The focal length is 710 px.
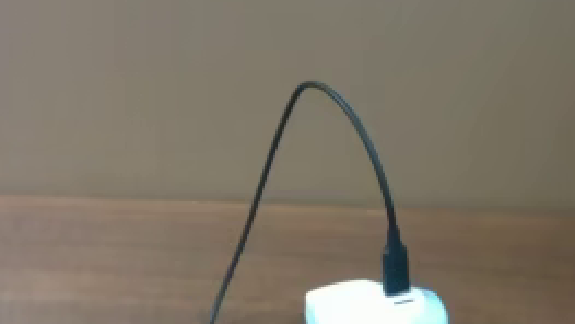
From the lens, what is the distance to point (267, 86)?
625 millimetres

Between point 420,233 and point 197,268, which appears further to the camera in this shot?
point 420,233

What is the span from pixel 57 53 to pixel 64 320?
10.30 inches

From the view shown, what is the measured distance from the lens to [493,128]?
60.4 cm

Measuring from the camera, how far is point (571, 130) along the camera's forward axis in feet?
1.940

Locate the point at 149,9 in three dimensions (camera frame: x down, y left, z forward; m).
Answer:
(-0.124, 0.110, 0.619)

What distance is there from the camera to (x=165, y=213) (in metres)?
0.641

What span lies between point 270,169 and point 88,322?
0.226m

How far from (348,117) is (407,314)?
0.901 feet

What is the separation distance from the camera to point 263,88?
62.6 cm

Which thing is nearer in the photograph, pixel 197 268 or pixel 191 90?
pixel 197 268

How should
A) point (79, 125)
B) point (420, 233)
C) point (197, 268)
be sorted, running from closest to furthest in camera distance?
point (197, 268) → point (420, 233) → point (79, 125)

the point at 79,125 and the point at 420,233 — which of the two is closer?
the point at 420,233

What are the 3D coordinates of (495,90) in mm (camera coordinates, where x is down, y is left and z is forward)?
(-60, -177, 592)

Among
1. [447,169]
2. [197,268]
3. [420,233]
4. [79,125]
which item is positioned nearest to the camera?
[197,268]

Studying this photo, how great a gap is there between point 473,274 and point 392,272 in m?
0.163

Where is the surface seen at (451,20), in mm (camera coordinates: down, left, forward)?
(-114, -135, 578)

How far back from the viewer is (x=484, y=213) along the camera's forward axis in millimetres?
614

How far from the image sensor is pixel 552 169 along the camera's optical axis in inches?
23.88

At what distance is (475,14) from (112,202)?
359mm

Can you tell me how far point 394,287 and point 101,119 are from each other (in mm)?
377

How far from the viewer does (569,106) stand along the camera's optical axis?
1.920 feet

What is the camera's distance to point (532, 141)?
601 mm
